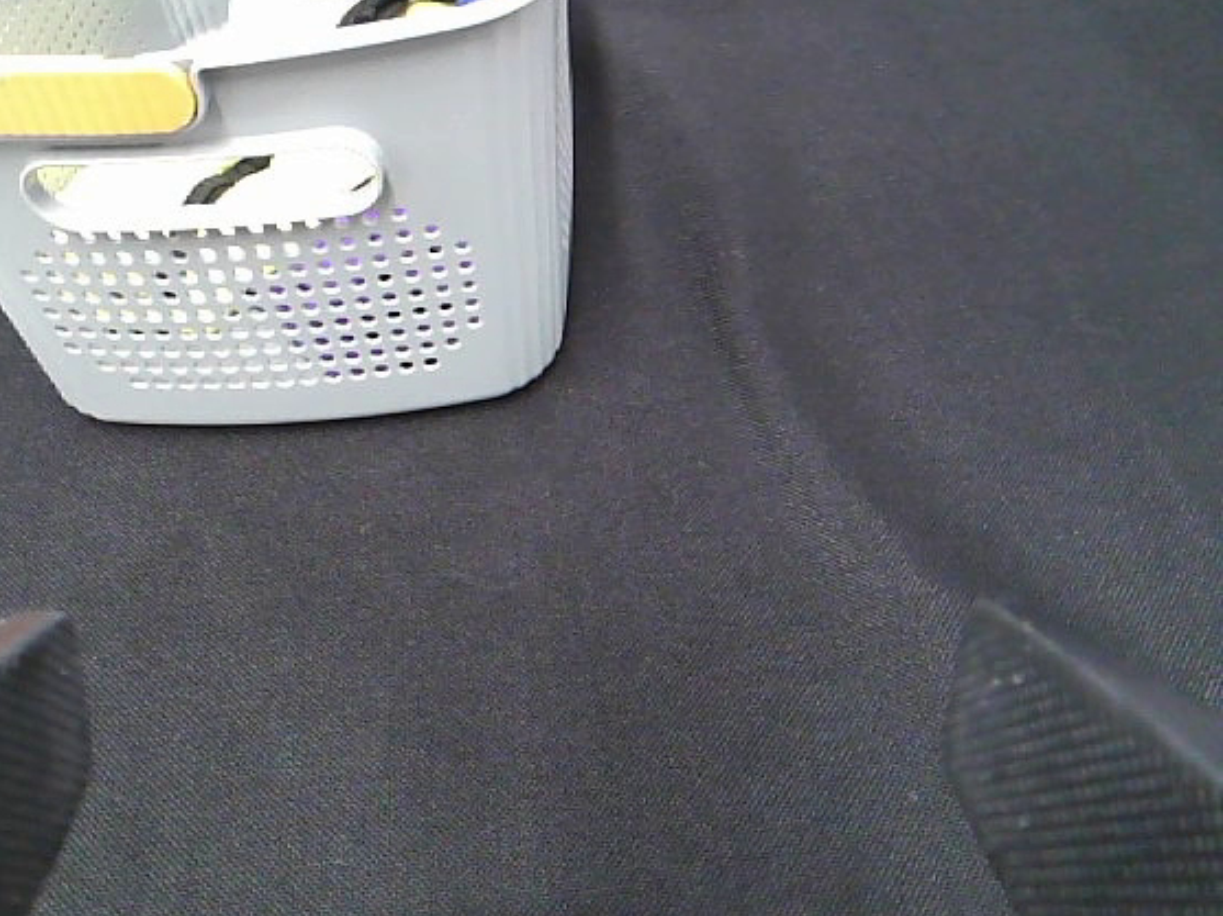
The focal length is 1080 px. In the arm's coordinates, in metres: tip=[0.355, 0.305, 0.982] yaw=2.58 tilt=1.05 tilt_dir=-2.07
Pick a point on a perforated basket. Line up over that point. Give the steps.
Perforated basket: pixel (279, 251)
Spot straight below the gripper: below the picture
Gap right in the picture ≈ -0.087 m
Gap up in the picture ≈ 0.210 m
Picture right, in the arm's axes = (cos(yaw), sin(yaw)) = (cos(2.58), sin(2.58)) = (-0.846, 0.533)
Picture up, in the arm's axes = (-sin(yaw), cos(yaw)) = (-0.533, -0.846)
Move = gap right × picture right + gap up × picture up = -0.087 × (-0.846, 0.533) + 0.210 × (-0.533, -0.846) = (-0.038, -0.224) m
New position = tip + move = (0.355, 0.305) + (-0.038, -0.224) = (0.317, 0.081) m
Distance to move = √((-0.038)² + (-0.224)²) = 0.227 m
Already lined up (within 0.02 m)? 0.227 ≥ 0.02, so no
